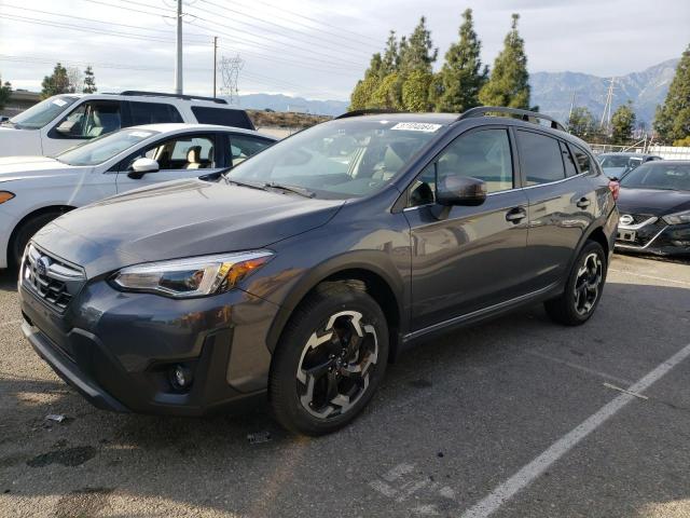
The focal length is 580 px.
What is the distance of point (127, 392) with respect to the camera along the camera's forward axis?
2424 mm

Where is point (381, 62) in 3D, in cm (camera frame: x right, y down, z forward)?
(348, -1894, 5538)

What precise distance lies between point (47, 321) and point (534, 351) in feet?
10.9

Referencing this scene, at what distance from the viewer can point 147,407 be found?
245cm

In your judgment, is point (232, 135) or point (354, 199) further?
point (232, 135)

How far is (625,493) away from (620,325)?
2.83m

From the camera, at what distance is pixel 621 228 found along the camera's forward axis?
826 cm

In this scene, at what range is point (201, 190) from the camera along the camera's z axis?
3482 millimetres

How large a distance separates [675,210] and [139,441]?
777 centimetres

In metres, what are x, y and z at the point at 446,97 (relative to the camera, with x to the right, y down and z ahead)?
(6.95, -10.99, 39.22)

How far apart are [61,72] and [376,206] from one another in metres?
88.8

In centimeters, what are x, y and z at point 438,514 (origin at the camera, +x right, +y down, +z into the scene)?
(39, 107, 241)

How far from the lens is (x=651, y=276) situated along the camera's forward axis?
7258 millimetres

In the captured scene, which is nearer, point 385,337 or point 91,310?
point 91,310

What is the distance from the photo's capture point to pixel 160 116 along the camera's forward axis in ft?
29.8

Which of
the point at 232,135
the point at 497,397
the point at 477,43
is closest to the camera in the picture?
the point at 497,397

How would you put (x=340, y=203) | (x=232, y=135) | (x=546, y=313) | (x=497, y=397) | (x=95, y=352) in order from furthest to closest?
1. (x=232, y=135)
2. (x=546, y=313)
3. (x=497, y=397)
4. (x=340, y=203)
5. (x=95, y=352)

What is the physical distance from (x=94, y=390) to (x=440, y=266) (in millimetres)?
1916

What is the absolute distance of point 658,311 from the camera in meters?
5.68

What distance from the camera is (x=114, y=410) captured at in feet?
8.02

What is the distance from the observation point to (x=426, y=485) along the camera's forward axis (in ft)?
8.53

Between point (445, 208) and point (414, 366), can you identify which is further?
point (414, 366)

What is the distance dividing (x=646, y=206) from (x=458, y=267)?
6022mm
